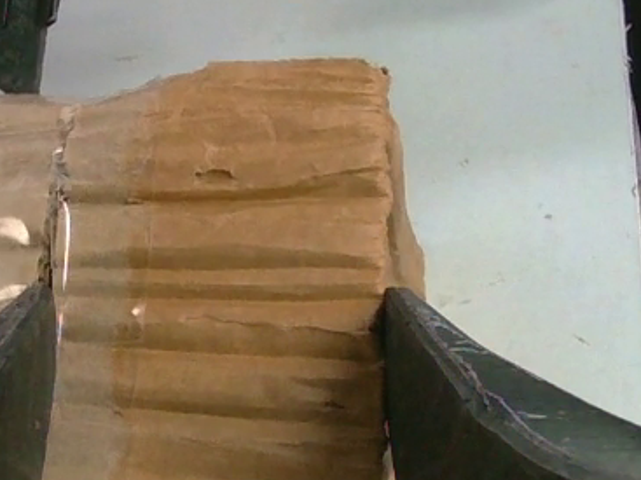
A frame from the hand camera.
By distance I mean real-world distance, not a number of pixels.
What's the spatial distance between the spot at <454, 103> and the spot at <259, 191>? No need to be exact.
23 cm
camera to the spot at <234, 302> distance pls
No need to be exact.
15 cm
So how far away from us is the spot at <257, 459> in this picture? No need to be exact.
14 cm
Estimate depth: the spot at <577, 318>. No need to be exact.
33 cm
